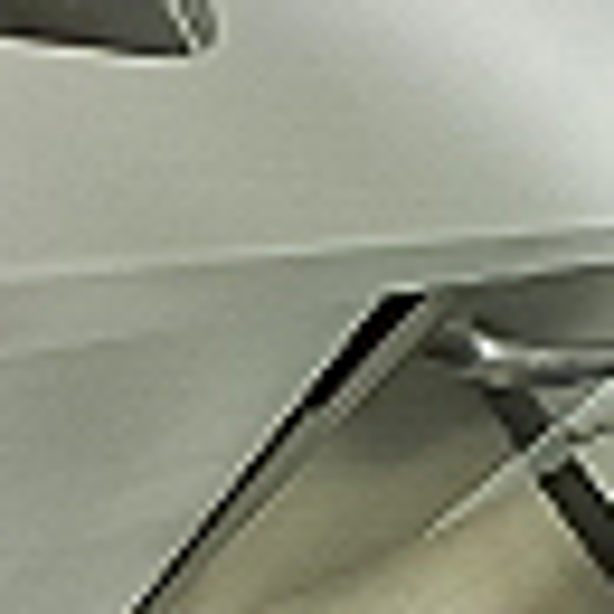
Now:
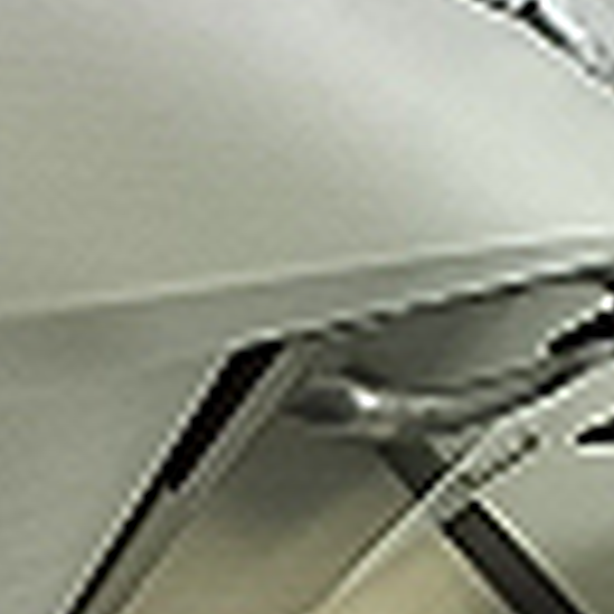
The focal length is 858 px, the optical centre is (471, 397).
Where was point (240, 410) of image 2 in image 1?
[382, 346]
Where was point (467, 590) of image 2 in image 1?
[557, 542]
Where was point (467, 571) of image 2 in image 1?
[560, 525]
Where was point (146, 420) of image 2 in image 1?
[303, 348]
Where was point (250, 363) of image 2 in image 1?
[395, 308]
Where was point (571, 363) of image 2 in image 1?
out of view
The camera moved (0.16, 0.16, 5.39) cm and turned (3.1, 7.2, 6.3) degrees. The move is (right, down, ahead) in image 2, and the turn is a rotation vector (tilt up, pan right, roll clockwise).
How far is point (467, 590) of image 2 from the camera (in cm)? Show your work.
Match in image 1: (557, 542)
Lens distortion: small
Without the rotation = (557, 542) rotated by (-3.1, -7.2, -6.3) degrees = (467, 585)
Shift in y = 585 − 590 = -5 px, too small to triangulate
Depth by eye ≈ 166.6 cm
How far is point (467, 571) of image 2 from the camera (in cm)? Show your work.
Match in image 1: (560, 525)
Lens distortion: small
Without the rotation = (560, 525) rotated by (-3.1, -7.2, -6.3) degrees = (468, 567)
Shift in y = 567 − 571 = -4 px, too small to triangulate
Depth by eye ≈ 170.7 cm
